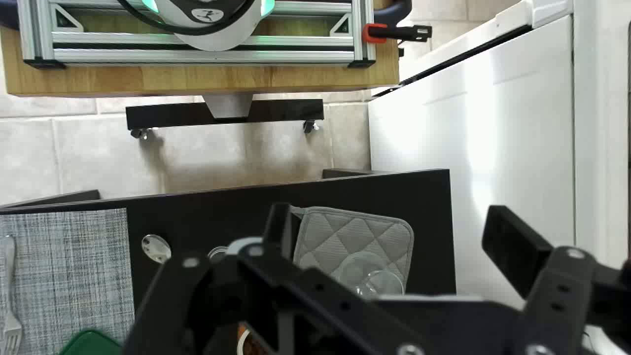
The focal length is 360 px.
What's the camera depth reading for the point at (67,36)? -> About 49.8 centimeters.
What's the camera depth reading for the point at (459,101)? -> About 83.3 centimeters.
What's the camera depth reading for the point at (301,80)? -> About 60.6 centimeters.
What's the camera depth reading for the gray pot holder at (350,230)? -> About 61.8 centimeters.
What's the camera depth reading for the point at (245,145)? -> About 130.5 centimeters.
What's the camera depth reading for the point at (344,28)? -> About 59.5 centimeters.
